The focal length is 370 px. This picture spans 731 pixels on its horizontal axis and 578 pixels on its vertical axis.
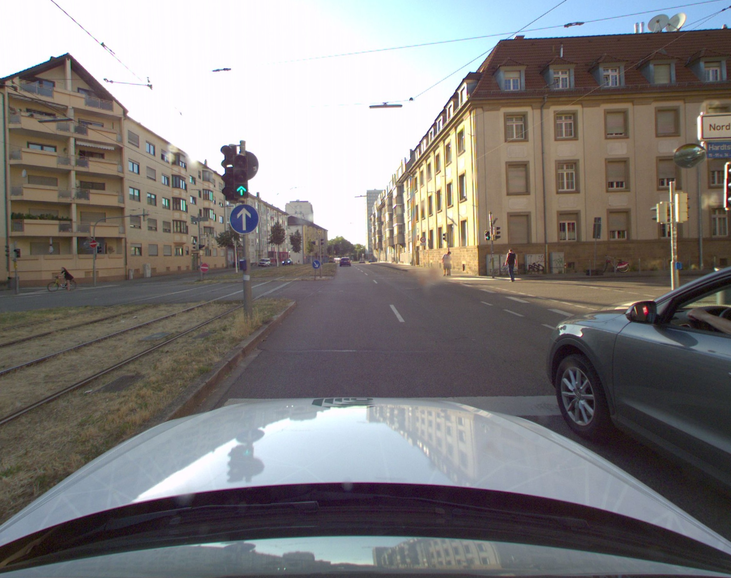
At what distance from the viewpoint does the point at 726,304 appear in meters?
2.64

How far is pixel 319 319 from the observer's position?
905 centimetres

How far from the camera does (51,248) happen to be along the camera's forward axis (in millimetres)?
28255

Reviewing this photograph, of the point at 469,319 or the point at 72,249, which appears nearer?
the point at 469,319

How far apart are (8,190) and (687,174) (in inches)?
1920

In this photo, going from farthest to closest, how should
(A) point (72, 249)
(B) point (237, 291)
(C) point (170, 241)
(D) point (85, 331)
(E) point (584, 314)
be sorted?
1. (C) point (170, 241)
2. (A) point (72, 249)
3. (B) point (237, 291)
4. (D) point (85, 331)
5. (E) point (584, 314)

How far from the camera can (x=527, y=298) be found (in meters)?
13.0

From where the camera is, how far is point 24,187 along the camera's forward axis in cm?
2634

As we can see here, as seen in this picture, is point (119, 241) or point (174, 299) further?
point (119, 241)

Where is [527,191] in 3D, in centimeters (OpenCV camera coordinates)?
(1074, -649, 2540)

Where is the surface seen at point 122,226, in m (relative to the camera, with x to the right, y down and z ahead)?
(-22.69, -5.73, 32.71)

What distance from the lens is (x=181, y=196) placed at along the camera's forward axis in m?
44.0

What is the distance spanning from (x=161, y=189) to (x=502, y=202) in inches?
1441

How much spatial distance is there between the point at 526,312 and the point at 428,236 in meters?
29.6

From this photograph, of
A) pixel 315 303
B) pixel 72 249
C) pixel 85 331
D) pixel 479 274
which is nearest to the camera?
pixel 85 331

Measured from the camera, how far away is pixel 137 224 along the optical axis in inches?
1421

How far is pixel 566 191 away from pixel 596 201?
2.08 meters

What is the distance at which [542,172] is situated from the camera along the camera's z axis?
25213 mm

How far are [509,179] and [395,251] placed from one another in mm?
36400

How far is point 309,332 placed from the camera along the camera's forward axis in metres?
7.48

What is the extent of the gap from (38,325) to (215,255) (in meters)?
52.5

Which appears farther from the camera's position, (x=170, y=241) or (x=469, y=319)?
(x=170, y=241)

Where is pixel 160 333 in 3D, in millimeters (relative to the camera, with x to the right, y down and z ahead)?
(-4021, 858, 7115)
